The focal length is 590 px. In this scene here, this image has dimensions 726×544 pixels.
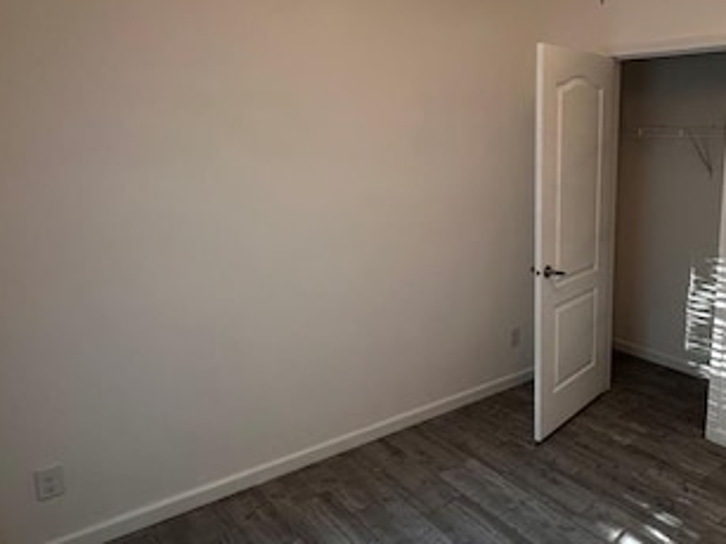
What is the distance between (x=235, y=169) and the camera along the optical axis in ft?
8.38

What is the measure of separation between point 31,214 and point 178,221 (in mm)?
432

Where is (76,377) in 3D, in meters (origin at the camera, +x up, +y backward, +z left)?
(-0.37, -2.46, 0.96)

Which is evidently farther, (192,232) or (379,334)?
(379,334)

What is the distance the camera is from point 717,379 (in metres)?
2.60

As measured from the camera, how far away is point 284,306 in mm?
2776

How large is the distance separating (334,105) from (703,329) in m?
2.61

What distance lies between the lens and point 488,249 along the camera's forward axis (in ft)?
10.7

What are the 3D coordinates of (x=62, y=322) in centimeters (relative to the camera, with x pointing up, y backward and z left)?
(-17, -240, 98)

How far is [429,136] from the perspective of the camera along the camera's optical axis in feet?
9.69

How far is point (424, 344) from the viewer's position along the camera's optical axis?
3184 mm

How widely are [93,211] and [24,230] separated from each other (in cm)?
20

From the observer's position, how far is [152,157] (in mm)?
2417

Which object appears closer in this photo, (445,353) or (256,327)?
(256,327)

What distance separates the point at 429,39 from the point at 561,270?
1308mm

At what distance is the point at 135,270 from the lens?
2.47 m

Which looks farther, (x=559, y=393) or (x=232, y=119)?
(x=559, y=393)

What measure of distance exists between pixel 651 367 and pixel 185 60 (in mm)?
3180

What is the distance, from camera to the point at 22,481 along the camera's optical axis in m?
2.45

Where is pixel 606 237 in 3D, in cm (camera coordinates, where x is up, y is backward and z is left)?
(19, -312, -138)

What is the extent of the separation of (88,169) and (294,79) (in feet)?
2.68
